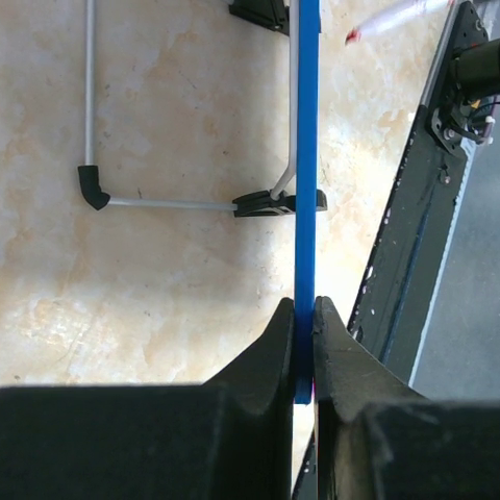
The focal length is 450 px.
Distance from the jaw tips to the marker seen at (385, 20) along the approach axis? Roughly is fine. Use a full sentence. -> To be level with the marker seen at (385, 20), the gripper must still advance 0.11m.
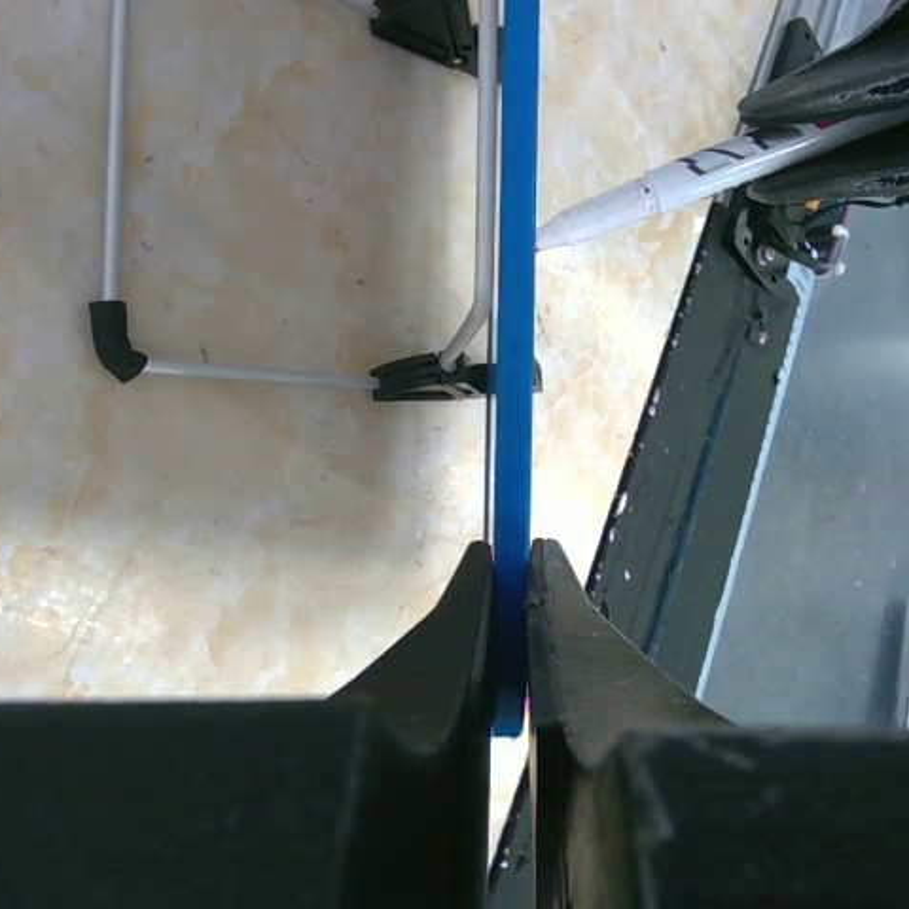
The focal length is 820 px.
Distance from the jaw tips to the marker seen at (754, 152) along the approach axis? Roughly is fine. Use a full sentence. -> To be level with the marker seen at (754, 152), the gripper must still advance 0.08m.
